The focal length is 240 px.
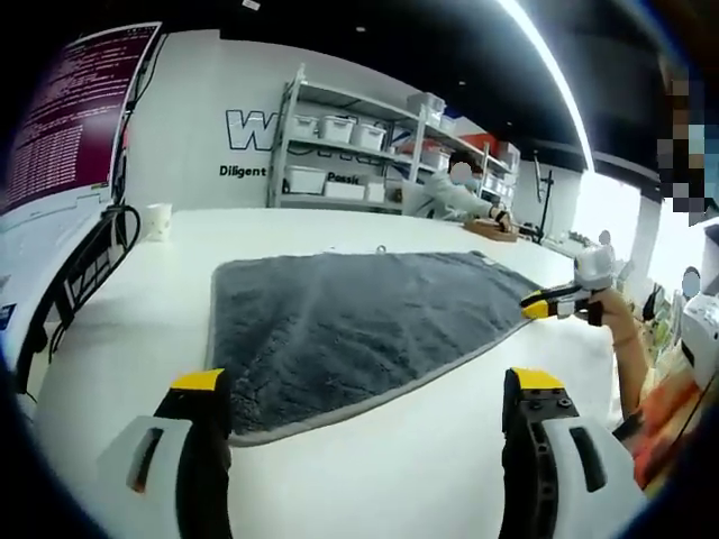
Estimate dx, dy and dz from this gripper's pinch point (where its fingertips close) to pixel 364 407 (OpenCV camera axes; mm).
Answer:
(3, 57, 38)

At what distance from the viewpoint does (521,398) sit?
6.9 cm

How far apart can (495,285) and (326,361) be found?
410mm

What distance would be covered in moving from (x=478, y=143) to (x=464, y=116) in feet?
2.270

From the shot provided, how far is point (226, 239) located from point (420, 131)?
2.678 metres

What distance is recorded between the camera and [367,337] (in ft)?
0.800

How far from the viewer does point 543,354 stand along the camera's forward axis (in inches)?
9.69

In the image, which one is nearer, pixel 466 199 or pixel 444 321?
pixel 444 321

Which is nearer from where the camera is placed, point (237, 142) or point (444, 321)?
point (444, 321)

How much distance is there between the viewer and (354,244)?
1.961 feet

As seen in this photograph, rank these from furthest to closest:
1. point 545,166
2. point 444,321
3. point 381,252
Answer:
point 545,166 > point 381,252 > point 444,321

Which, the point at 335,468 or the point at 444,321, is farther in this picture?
the point at 444,321

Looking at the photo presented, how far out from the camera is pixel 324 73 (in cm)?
215.2

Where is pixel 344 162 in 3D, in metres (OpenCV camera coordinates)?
(-0.253, -1.343, 2.788)

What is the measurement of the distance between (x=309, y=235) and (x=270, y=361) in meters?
0.470

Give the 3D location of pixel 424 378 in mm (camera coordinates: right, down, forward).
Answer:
(56, 103, 200)

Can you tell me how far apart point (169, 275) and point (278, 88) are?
2.751 metres

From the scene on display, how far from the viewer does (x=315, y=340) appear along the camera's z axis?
223mm

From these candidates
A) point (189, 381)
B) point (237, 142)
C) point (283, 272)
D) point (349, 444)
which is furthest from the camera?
point (237, 142)

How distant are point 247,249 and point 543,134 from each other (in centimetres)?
539.5

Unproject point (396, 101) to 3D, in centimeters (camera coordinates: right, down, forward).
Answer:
(45.6, -240.5, 279.1)

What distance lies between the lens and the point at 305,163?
8.315 ft

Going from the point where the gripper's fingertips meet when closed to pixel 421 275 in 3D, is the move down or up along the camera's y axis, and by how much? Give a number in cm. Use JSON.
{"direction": "up", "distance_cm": 3.7}

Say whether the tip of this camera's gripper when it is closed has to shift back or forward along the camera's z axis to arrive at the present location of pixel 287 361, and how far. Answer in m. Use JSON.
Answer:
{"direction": "forward", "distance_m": 0.063}

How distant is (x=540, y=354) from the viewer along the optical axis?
24.7cm

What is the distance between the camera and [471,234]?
47.89 inches

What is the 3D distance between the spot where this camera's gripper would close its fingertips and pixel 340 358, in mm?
89
